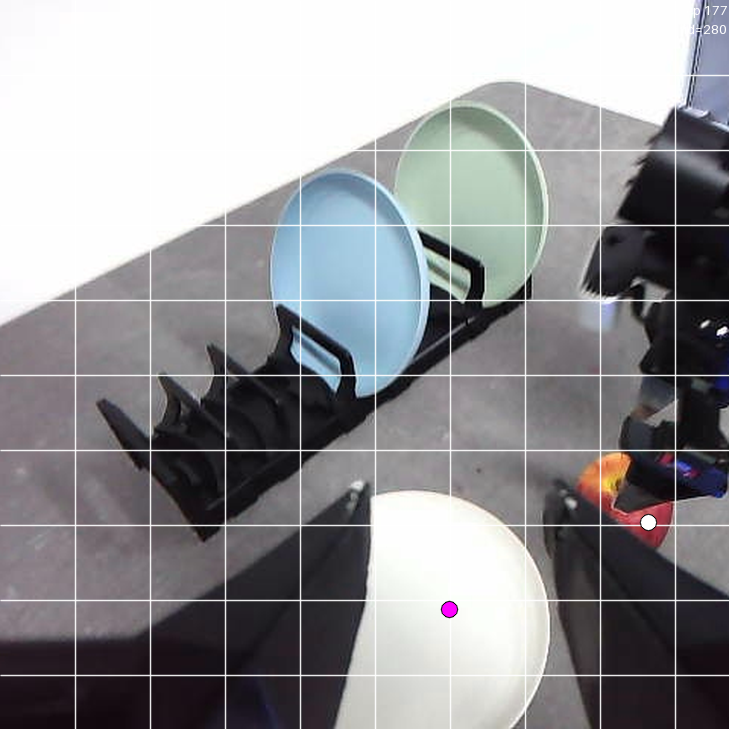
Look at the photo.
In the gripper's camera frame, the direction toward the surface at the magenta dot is down.
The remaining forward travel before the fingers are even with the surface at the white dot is 292 mm.
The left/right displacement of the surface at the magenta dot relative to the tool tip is 7 mm left.
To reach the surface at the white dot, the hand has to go right.
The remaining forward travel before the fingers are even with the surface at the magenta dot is 285 mm.
